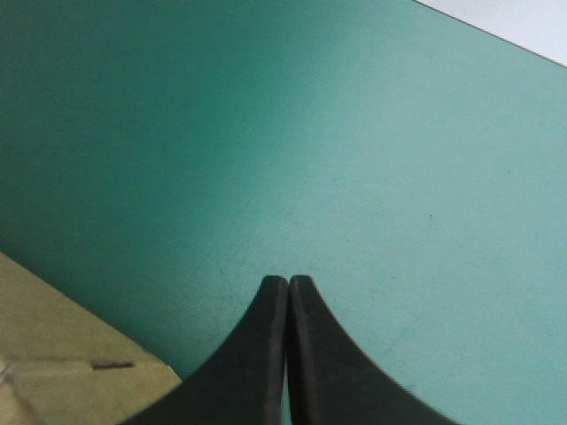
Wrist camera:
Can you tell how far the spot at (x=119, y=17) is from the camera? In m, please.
Depth: 0.451 m.

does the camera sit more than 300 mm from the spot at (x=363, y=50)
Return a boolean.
True

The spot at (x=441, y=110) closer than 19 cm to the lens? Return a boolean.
False

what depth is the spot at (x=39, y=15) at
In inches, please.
17.7 in, roughly.

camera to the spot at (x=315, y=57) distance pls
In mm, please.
Depth: 439 mm.

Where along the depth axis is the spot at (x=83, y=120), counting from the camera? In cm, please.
Approximately 41.4 cm.

